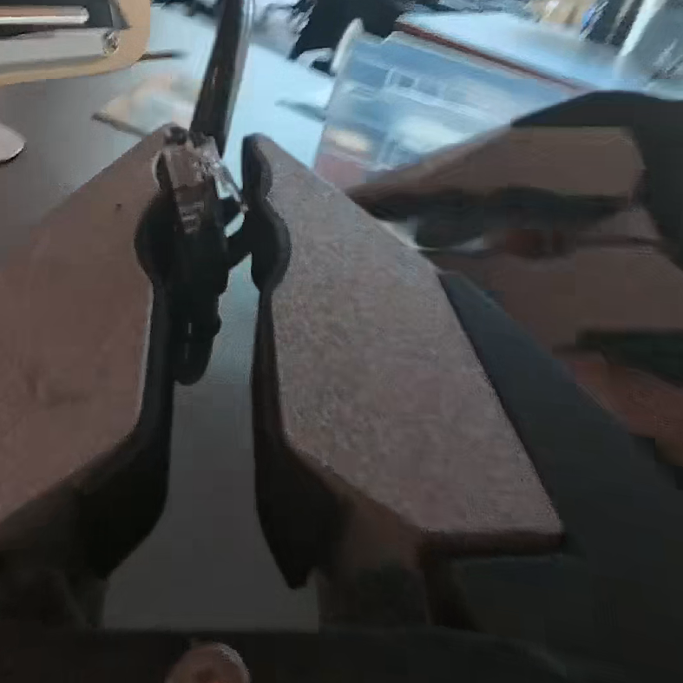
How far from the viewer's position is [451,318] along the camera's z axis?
0.093 m

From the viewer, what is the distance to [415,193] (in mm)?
198

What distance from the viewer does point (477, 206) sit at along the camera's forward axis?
0.211 m

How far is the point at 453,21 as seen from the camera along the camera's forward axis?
1.951m

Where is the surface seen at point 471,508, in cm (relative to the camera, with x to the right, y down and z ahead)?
(1.1, 1.4, 7.4)

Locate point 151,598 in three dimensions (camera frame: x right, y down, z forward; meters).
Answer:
(-0.057, 0.072, 0.215)

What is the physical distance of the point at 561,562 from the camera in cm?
7.1

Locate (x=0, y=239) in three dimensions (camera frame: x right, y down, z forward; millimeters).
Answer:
(-168, -51, 319)

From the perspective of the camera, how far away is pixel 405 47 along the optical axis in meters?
0.495

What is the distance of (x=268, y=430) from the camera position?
0.252 feet

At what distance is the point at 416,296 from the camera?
95mm

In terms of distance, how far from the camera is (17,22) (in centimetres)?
29.0
